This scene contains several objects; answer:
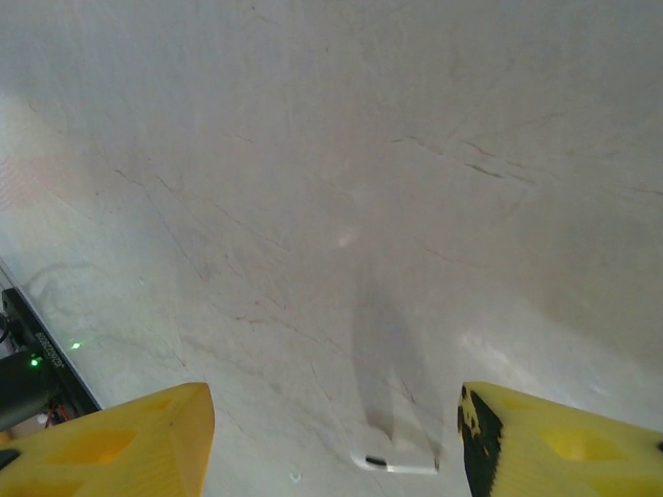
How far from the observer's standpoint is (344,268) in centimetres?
14.3

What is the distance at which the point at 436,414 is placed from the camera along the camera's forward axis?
0.135 meters

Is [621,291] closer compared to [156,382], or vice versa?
[621,291]

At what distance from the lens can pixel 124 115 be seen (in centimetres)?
20.4

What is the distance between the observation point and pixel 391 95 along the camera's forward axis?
11.5 cm

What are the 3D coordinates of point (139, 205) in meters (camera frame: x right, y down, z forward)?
(-0.102, -0.023, 0.218)

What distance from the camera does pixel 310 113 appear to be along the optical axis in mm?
134

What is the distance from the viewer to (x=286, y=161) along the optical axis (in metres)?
0.146

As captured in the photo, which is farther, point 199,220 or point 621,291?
point 199,220

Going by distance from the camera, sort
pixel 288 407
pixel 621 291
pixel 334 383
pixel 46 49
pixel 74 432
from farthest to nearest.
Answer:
pixel 46 49
pixel 288 407
pixel 334 383
pixel 621 291
pixel 74 432

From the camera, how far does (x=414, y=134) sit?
4.50 inches

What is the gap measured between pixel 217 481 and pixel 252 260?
164mm

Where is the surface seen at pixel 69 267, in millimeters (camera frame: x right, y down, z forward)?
(-198, 14, 307)

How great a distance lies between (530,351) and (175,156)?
162 mm

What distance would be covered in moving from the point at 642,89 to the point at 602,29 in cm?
1.5

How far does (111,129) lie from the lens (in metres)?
0.215

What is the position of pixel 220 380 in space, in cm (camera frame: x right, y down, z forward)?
(-5.8, 6.9, 21.5)

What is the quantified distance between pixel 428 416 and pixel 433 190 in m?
0.076

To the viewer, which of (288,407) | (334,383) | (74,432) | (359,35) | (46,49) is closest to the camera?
(74,432)

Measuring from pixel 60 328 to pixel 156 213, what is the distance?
0.234 meters

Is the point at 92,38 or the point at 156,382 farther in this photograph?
the point at 156,382

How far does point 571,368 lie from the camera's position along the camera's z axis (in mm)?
105
